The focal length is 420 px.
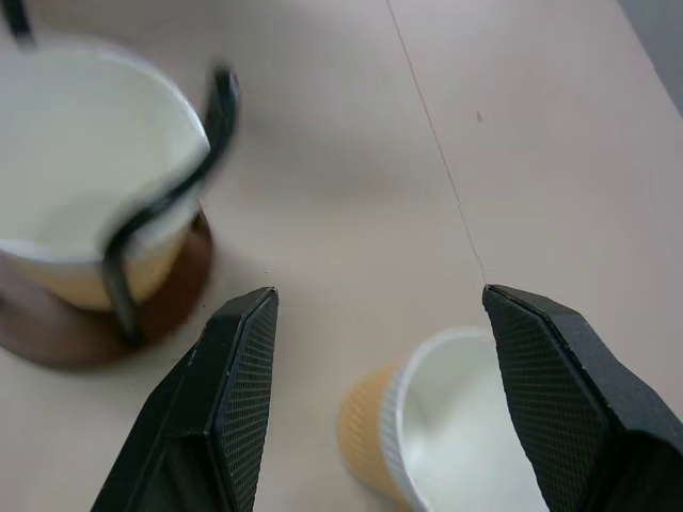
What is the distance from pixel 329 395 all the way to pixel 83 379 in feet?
0.388

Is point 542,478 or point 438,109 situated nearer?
point 542,478

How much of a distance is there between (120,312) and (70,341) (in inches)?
1.49

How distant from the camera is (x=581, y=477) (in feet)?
0.210

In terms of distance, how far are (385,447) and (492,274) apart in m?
0.188

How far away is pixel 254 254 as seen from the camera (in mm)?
238

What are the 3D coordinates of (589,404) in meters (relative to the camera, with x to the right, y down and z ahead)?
(0.037, 0.022, 0.061)

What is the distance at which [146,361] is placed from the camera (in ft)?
0.654

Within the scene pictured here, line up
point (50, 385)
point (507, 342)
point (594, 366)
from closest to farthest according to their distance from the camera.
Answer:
point (594, 366) < point (507, 342) < point (50, 385)

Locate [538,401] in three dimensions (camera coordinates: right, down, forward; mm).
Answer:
(36, 26, 75)

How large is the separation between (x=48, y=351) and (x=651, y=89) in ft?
2.221

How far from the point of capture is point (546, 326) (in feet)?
0.244

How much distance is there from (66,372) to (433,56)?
360mm

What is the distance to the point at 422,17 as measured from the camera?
0.385 meters

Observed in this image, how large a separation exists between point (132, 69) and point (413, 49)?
286 mm

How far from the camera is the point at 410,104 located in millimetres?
336

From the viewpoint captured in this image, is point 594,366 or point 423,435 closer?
point 594,366

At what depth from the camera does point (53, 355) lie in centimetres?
18.2

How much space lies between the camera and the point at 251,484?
0.071 metres

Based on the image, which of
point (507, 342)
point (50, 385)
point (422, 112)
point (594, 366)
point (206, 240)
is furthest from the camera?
point (422, 112)

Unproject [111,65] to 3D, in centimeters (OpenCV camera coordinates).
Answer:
(-7.5, -6.3, 13.8)

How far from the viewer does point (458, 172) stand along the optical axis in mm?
329

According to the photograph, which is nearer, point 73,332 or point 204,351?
point 204,351
